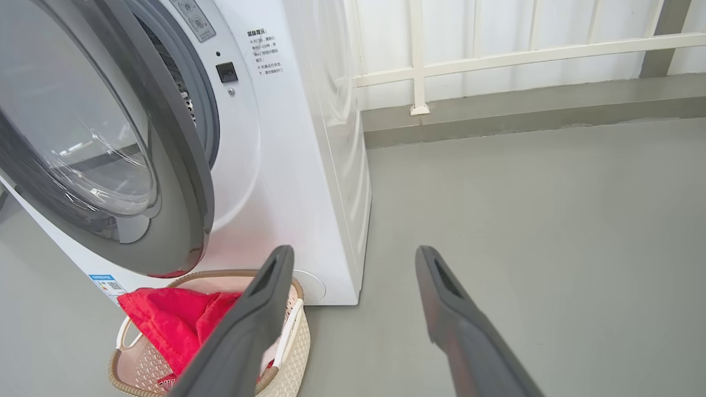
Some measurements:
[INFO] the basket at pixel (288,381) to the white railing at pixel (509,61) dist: 50.3 inches
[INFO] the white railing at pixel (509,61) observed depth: 47.2 inches
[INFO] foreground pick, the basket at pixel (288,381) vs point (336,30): The basket at pixel (288,381)
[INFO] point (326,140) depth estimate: 17.9 inches
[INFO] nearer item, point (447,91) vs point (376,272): Point (376,272)
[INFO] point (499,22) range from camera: 45.5 inches
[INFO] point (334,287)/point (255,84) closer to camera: Point (255,84)
